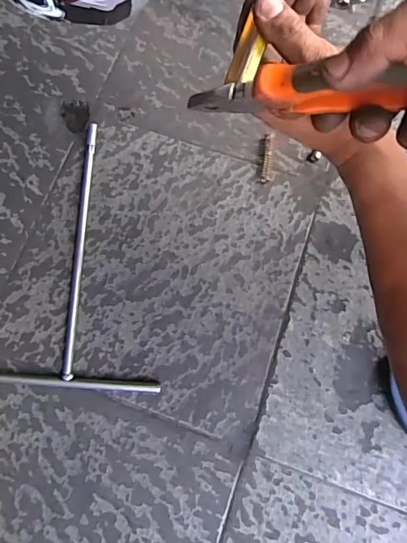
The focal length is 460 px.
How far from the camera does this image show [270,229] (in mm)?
523

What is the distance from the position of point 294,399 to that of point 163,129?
13.25 inches

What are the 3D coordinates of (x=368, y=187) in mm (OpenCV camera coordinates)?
(111, -57, 309)

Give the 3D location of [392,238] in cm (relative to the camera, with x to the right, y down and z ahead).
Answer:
(12.3, -2.3, 30.5)

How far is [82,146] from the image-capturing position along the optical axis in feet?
1.76

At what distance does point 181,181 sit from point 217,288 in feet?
0.43

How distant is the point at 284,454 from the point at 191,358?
0.416 ft

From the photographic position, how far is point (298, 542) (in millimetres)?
460

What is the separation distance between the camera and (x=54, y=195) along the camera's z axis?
524mm

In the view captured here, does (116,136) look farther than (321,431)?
Yes

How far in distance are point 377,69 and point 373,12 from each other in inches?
18.65

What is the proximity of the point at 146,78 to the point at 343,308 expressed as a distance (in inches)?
14.28

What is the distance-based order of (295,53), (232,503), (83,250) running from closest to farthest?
(295,53), (232,503), (83,250)

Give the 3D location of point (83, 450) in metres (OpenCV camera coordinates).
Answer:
(-0.118, 0.174, 0.470)

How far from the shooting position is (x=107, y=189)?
1.730 feet

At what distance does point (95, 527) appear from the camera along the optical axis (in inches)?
17.92

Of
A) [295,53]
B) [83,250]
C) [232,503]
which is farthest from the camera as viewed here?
[83,250]

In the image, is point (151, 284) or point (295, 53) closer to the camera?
point (295, 53)

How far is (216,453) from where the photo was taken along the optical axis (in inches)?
18.74

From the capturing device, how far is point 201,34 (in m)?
0.57

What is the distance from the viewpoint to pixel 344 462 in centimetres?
47.6

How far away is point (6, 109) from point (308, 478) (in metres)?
0.53

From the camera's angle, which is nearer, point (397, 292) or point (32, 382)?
point (397, 292)
